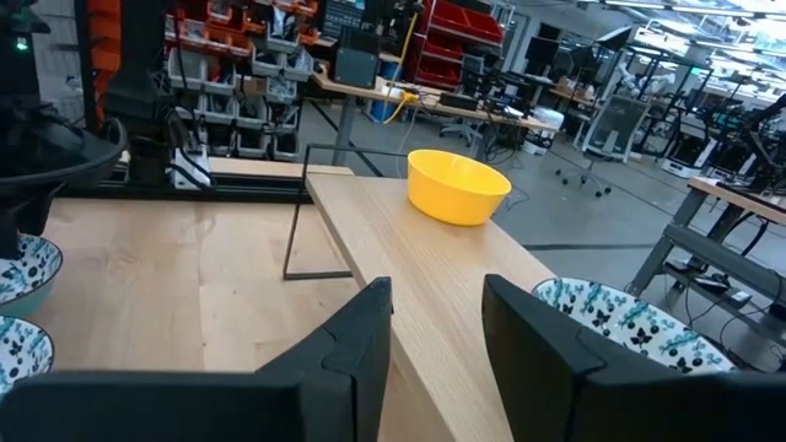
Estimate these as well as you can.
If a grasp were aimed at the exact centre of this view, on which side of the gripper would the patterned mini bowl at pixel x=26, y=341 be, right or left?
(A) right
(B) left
B
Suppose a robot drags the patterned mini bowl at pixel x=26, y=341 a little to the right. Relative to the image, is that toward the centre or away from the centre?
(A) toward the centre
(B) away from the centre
A
